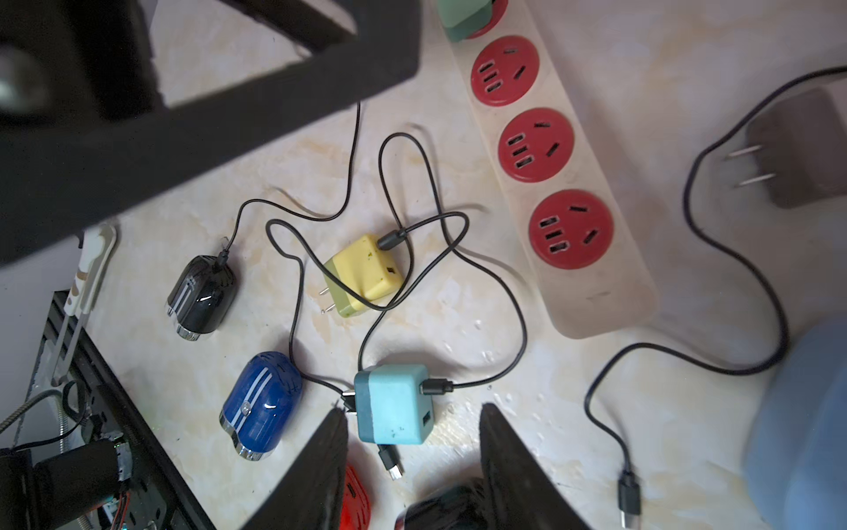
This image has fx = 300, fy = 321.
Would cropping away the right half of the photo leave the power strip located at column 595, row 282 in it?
No
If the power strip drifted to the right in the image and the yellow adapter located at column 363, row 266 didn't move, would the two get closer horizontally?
No
